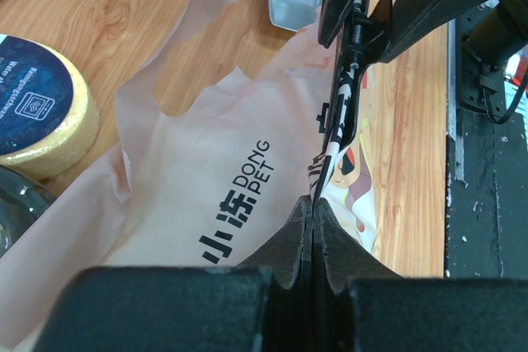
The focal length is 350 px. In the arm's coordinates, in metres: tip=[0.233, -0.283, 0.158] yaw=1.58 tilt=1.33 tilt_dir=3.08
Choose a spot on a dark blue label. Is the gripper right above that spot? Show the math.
Dark blue label: pixel (22, 84)
Spot straight below the gripper: (261, 258)
Gap right in the image ≈ -0.179 m
Gap up in the image ≈ 0.100 m
Image right, in the arm's axes = (cos(yaw), sin(yaw)) = (cos(1.58), sin(1.58)) = (-0.009, 1.000)
Image up, in the arm's axes = (-sin(yaw), cos(yaw)) = (-1.000, -0.009)
Move = gap right * image right + gap up * image up = -0.179 * (-0.009, 1.000) + 0.100 * (-1.000, -0.009) = (-0.098, -0.180) m
New position = tip + move = (0.233, -0.283) + (-0.098, -0.180) = (0.135, -0.463) m
Length of the move = sqrt((-0.098)^2 + (-0.180)^2) = 0.205 m
Lined up (within 0.02 m)? 0.205 >= 0.02, so no
